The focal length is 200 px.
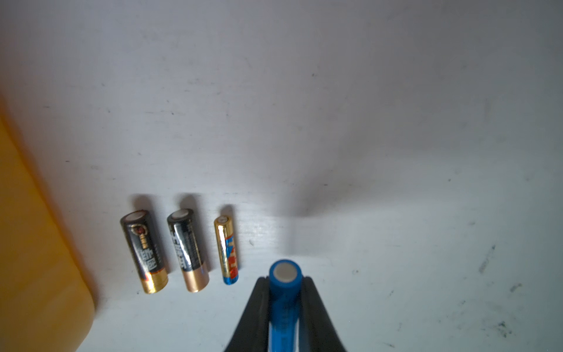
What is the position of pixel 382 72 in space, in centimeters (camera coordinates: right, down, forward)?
(4.8, -4.5, 9.2)

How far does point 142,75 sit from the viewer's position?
0.306 feet

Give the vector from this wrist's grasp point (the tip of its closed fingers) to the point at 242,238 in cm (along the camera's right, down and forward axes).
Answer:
(-2.5, -1.4, 2.8)

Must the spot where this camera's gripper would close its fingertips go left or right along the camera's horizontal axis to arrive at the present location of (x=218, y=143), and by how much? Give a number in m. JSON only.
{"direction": "left", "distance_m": 0.033}

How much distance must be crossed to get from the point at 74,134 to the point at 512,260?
10.47 inches

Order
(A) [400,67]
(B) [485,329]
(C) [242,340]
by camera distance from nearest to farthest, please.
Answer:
(C) [242,340], (A) [400,67], (B) [485,329]

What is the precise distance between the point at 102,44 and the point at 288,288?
130 mm

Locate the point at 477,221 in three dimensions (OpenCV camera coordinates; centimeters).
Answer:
(11.6, 2.5, 11.6)

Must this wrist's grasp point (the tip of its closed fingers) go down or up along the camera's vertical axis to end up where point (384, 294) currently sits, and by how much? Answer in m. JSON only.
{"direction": "down", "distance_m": 0.026}

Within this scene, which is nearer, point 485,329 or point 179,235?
point 179,235

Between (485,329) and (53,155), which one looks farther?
(485,329)

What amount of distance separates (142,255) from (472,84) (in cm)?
19.0

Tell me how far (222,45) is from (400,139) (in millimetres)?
97

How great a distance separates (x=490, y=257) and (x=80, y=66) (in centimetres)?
24.8

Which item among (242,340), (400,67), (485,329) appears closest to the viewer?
(242,340)

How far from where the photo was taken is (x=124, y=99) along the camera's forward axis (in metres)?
0.10

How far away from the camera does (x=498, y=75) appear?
0.09 metres

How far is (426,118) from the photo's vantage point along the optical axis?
0.10 metres

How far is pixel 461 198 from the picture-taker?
112 millimetres

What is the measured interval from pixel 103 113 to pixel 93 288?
0.390 ft

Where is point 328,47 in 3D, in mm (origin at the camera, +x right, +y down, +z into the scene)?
(22, -54, 89)

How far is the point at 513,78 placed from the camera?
0.302ft

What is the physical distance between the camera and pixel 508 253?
12.3 cm

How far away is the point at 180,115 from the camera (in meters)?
0.10

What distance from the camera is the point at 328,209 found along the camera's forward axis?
0.12m

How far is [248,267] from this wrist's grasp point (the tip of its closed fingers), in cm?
4.2

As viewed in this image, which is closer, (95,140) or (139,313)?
(95,140)
